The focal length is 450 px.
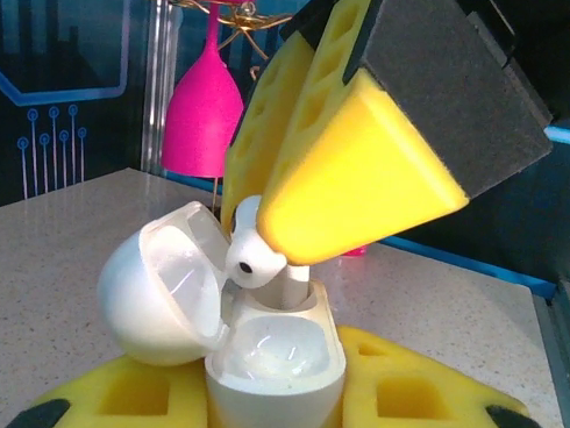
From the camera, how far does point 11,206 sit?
0.624 meters

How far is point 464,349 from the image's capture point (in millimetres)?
486

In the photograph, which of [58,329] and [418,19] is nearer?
[418,19]

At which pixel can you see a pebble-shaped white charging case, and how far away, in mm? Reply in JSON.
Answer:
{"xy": [275, 370], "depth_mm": 70}

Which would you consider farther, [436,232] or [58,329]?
[436,232]

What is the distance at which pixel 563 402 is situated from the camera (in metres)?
0.457

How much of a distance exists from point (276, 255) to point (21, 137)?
658 millimetres

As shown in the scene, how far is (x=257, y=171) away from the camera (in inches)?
4.57

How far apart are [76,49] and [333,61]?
2.276 feet

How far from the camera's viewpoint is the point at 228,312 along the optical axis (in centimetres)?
8.4

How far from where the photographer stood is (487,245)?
2.339 feet

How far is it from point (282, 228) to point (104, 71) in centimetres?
74.9

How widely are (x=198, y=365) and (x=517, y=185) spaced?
69.4 cm

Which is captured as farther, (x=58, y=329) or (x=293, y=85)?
(x=58, y=329)

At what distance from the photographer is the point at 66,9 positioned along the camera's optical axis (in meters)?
0.630

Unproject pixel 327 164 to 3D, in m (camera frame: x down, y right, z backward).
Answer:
(-0.009, 0.008, -0.086)

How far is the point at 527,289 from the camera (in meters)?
0.640

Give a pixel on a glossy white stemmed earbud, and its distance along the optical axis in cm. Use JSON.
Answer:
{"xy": [248, 255], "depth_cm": 9.2}

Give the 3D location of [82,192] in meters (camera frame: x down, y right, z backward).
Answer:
(-0.035, -0.327, -0.715)
